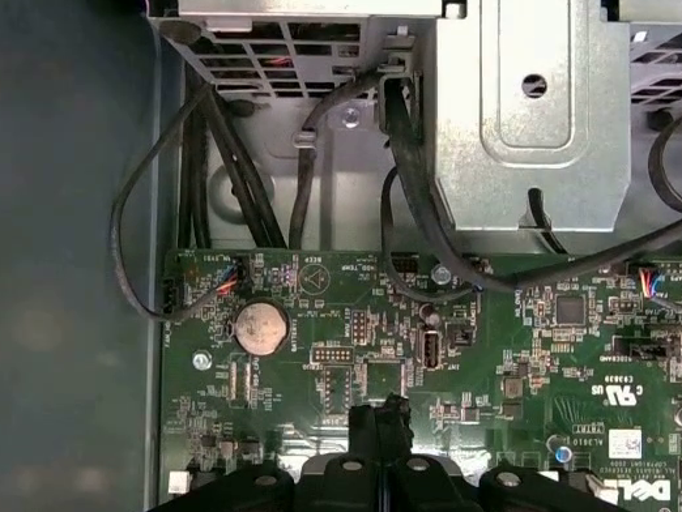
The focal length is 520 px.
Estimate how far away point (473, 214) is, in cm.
12.7
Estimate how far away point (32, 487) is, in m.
0.127
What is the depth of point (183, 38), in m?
0.144
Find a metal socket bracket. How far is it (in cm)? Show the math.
Location: (531, 93)
Opposite edges: (437, 62), (627, 62)
Span in the image = 627 - 437 = 190 px
Real span ≈ 4.8 cm
Depth = focal length · real span / span in the image = 520 · 4.8 / 190 = 13.1 cm
